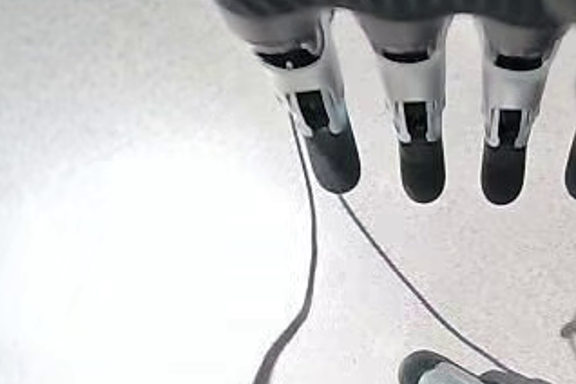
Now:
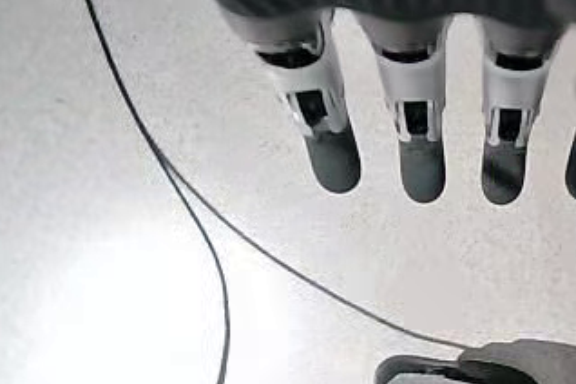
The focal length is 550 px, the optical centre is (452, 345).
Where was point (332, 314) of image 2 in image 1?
[383, 292]
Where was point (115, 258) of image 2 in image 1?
[203, 166]
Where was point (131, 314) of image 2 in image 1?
[197, 223]
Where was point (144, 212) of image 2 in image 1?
[246, 135]
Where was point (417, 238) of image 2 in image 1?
[485, 252]
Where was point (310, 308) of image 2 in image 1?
[365, 279]
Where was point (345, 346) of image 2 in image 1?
[383, 327]
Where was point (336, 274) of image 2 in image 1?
[398, 257]
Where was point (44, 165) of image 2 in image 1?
[172, 59]
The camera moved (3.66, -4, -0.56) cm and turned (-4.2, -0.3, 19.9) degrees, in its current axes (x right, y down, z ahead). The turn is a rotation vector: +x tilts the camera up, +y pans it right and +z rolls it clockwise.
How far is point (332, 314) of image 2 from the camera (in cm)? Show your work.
Same point in image 1: (383, 292)
Lens distortion: small
With the camera's turn undone = (383, 292) rotated by (4.2, 0.3, -19.9) degrees = (364, 278)
Parallax in y = 278 - 314 = -36 px
Pixels from centre = 278 - 345 = -67 px
Depth = (focal length × move down - pixels from centre × move ahead) / parallax = (550 × (-4) - (-67) × (-0.56)) / (-36) = (-2200 - 37.52) / (-36) = -2237.52 / (-36) = 62.2 cm
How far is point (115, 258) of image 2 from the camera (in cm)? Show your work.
Same point in image 1: (203, 166)
Lens distortion: too large to triangulate
Depth ≈ 58.9 cm
